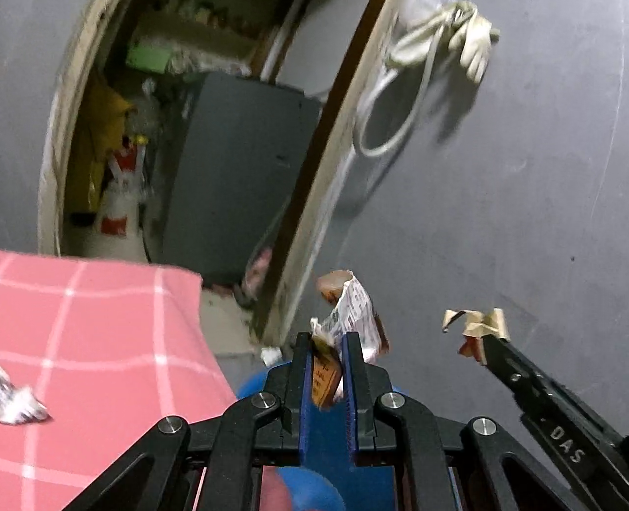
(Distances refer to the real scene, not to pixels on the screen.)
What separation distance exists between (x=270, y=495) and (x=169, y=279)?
0.844ft

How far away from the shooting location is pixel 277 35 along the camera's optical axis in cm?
151.6

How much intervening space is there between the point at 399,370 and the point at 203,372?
63.2 centimetres

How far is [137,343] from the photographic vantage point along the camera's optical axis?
0.22 meters

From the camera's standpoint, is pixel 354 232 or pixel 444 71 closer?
pixel 444 71

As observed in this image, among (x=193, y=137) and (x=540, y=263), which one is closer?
(x=540, y=263)

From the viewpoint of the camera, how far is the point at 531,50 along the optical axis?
17.74 inches

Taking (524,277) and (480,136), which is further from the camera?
(480,136)

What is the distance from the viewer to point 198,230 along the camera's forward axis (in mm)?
1056

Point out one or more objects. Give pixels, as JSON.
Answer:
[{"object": "printed wrapper", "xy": [355, 313]}]

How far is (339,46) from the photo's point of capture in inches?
43.15

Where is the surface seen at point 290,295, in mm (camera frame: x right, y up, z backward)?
(-78, -129, -964)

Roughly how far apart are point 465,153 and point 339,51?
831 millimetres

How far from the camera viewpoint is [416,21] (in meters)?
0.58

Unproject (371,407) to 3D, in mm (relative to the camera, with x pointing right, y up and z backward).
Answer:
(15, -41, -73)

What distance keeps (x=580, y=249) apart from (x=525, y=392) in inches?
19.94

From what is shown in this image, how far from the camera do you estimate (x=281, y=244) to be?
0.97m

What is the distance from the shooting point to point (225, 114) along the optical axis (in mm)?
911
